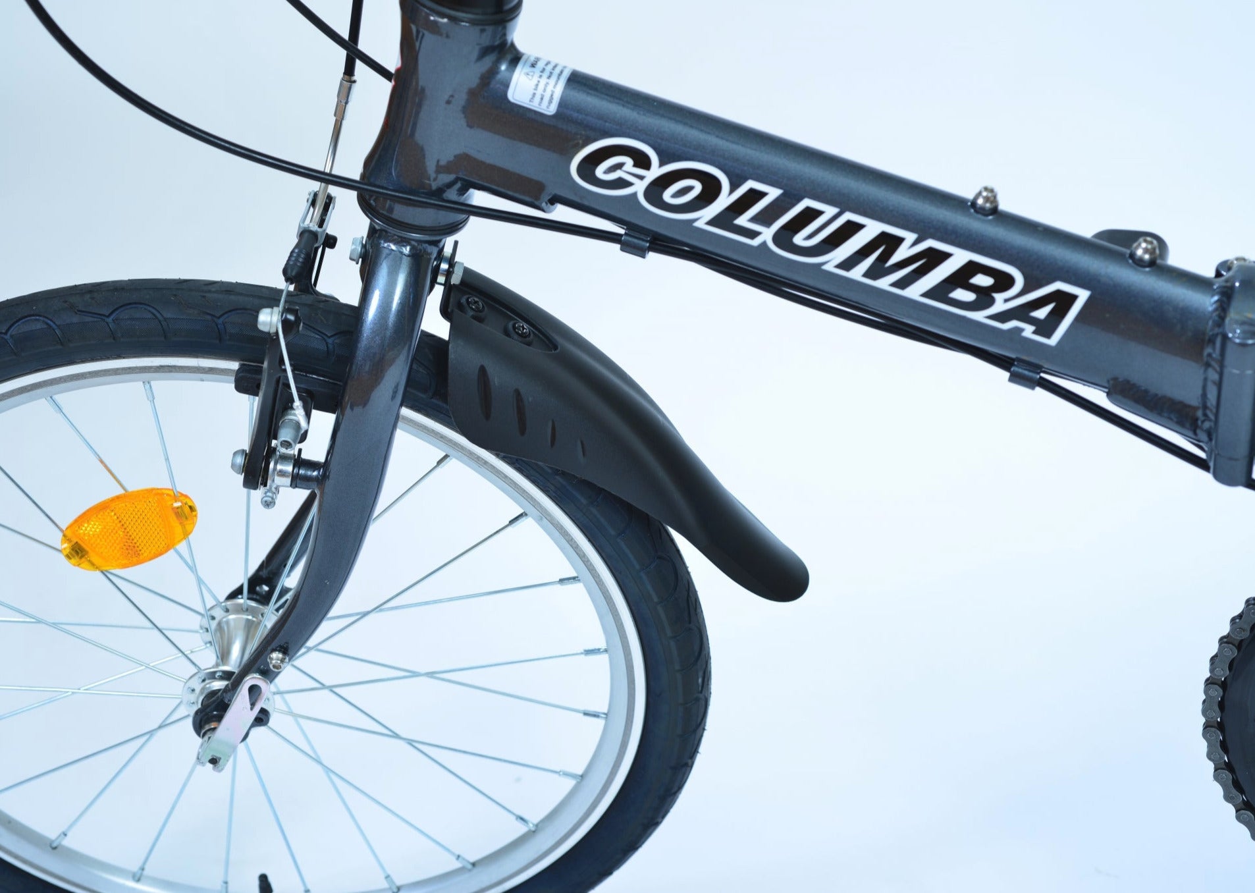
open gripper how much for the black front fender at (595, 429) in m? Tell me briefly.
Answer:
Probably around 0.058 m.
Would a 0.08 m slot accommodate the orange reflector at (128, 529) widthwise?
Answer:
Yes.
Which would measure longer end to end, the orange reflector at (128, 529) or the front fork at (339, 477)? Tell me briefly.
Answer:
The front fork, at its longest.
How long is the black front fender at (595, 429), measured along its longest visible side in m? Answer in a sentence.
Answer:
I'd guess 0.235 m.
